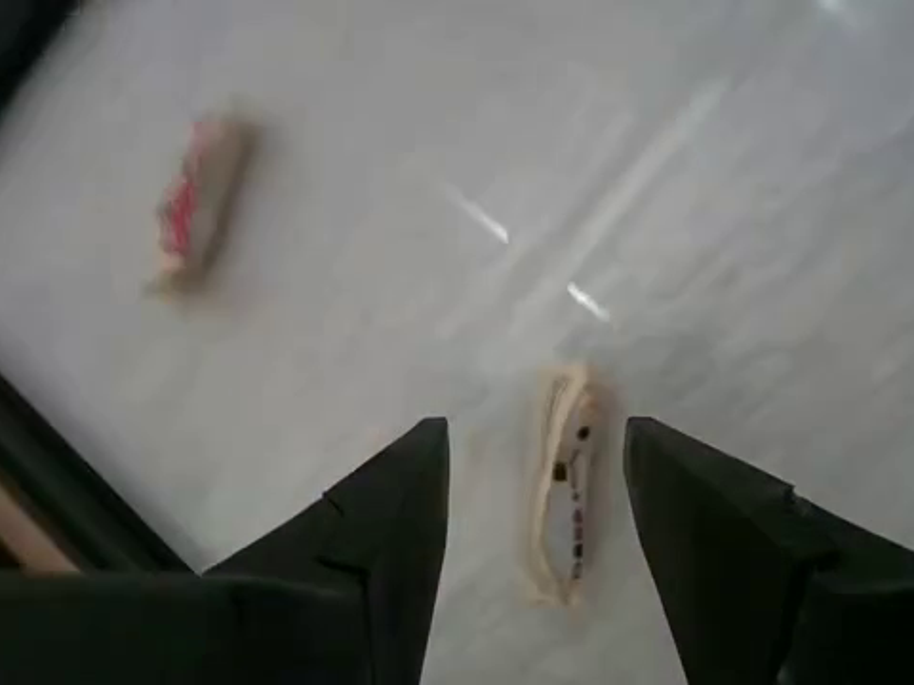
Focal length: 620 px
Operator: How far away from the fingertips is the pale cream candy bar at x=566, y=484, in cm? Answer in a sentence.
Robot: The pale cream candy bar at x=566, y=484 is 9.7 centimeters away.
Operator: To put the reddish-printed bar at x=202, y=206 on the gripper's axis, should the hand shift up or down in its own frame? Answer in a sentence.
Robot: For pointing at the reddish-printed bar at x=202, y=206, the required vertical shift in the end effector's frame is up.
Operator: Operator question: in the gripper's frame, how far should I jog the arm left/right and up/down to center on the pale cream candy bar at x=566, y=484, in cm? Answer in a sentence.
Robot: In the gripper's own frame, pointing the fingers straight at the pale cream candy bar at x=566, y=484 calls for a shift of 1.7 centimeters right and 5.5 centimeters down.
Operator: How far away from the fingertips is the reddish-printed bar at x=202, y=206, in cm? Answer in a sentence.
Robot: The reddish-printed bar at x=202, y=206 is 17.5 centimeters away.
